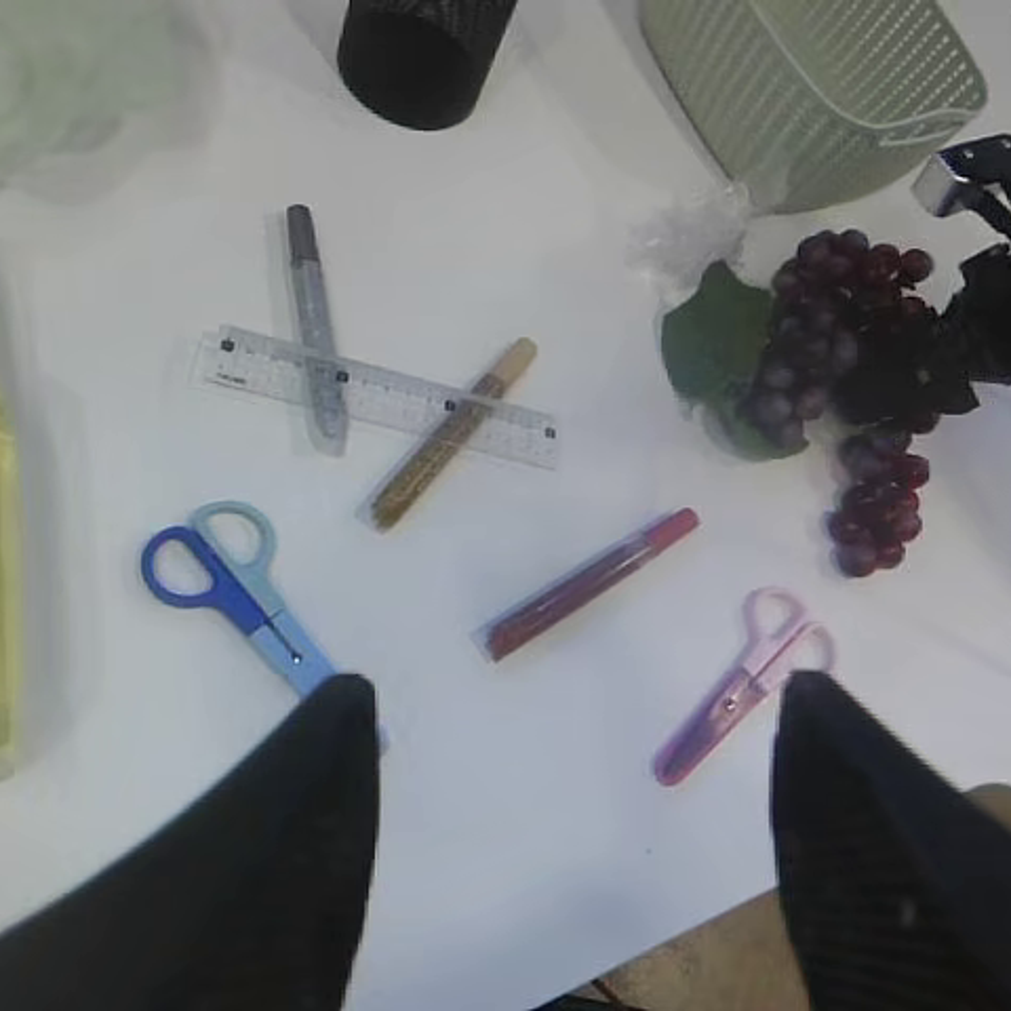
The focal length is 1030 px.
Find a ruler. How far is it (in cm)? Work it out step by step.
Location: (236, 359)
Edges: (199, 352), (559, 439)
Apparent span = √((559 - 199)² + (439 - 352)²) = 370 px
True span ≈ 16.7 cm
Depth = focal length · true span / apparent span = 1030 · 16.7 / 370 = 46.5 cm
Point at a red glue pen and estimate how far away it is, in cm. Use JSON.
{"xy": [542, 611], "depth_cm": 45.2}
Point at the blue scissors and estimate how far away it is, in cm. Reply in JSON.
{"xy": [243, 590], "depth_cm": 41.2}
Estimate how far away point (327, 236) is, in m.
0.512
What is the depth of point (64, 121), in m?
0.477
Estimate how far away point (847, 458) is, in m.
0.556
